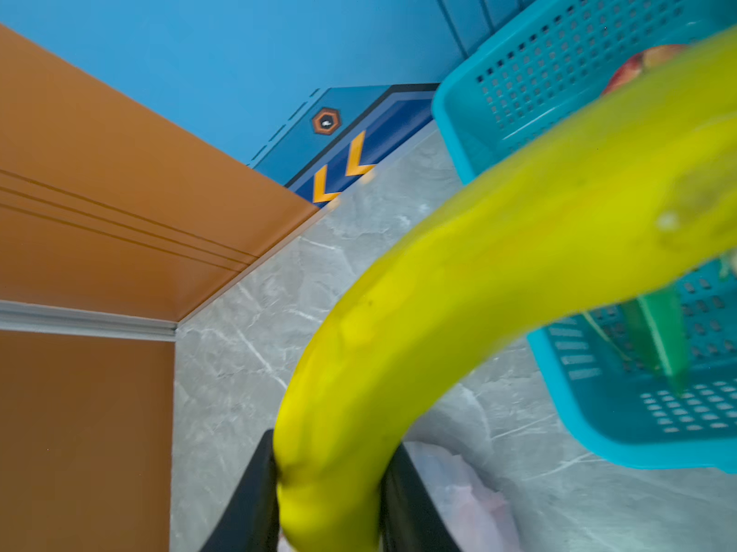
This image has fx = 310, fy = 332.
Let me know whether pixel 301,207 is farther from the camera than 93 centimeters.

No

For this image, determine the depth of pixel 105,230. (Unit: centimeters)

50.0 centimeters

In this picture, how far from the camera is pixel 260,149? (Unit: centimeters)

45.5 centimeters

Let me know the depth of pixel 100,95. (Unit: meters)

0.325 meters

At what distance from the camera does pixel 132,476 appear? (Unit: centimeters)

67.1 centimeters

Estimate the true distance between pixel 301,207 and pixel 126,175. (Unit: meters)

0.288 meters

